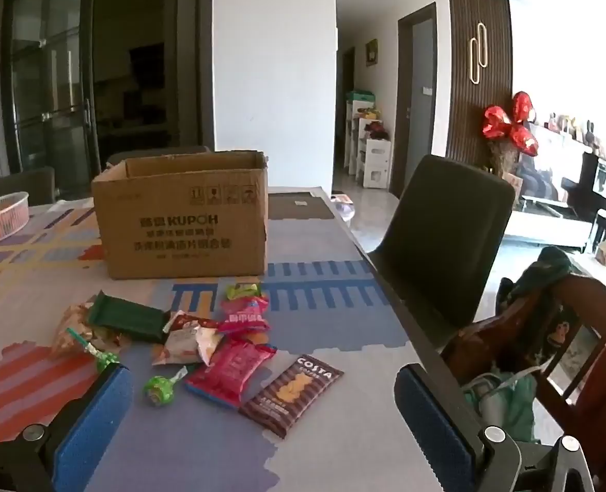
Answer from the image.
Pixel (224,443) sits 203mm from the camera.
Pixel (239,156) sits 488mm from the camera.
Pixel (475,174) sits 697mm from the camera.
Pixel (68,222) sits 610mm from the camera.
Pixel (127,248) sits 378mm from the camera.
Pixel (342,9) sits 3269mm from the camera.
